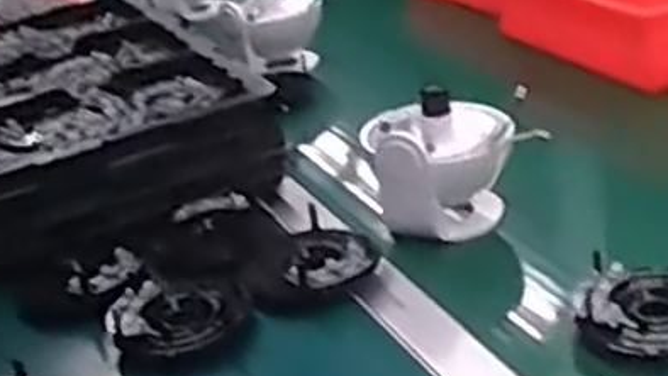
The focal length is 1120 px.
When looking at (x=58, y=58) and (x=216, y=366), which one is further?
(x=58, y=58)

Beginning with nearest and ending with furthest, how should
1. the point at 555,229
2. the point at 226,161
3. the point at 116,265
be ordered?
the point at 116,265 → the point at 226,161 → the point at 555,229

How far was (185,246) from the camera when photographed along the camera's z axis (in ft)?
2.977

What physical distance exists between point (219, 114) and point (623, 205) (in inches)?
27.14

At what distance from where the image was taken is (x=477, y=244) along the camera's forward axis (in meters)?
0.895

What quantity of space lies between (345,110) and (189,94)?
323 mm

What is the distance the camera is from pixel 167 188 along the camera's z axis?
94.1 centimetres

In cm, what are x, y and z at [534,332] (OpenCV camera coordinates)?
(16.4, 11.8, 91.1)

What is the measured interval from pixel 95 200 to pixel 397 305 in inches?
10.48

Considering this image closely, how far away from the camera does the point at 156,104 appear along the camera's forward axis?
1007 millimetres

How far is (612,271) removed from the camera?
73.9 cm

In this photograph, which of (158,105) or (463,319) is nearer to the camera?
(463,319)

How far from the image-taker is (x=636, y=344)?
0.686 metres

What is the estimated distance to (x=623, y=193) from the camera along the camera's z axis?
57.47 inches

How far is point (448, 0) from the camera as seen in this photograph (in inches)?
54.45

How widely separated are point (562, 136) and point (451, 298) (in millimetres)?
587

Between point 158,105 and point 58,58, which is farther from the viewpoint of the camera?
point 58,58

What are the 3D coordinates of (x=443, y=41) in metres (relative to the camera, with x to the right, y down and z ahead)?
(0.133, -0.179, 1.373)

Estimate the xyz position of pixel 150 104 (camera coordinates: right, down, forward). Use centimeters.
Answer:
(-16.7, -7.6, 101.1)

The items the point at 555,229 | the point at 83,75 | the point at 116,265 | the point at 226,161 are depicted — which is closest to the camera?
the point at 116,265

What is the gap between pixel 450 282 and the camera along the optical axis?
2.920 ft

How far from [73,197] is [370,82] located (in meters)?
0.519

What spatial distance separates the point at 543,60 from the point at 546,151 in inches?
4.83
